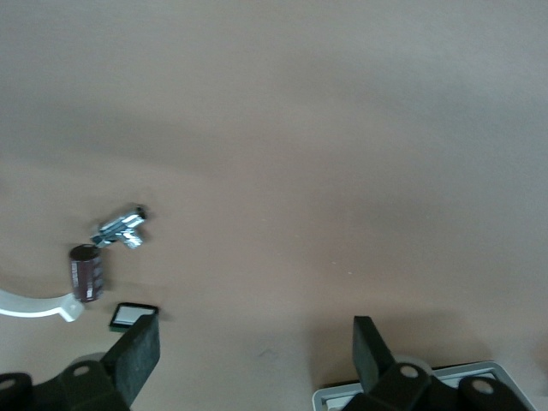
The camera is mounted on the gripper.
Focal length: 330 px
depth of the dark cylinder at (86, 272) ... 35.4 cm
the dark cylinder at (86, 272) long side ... 6.6 cm
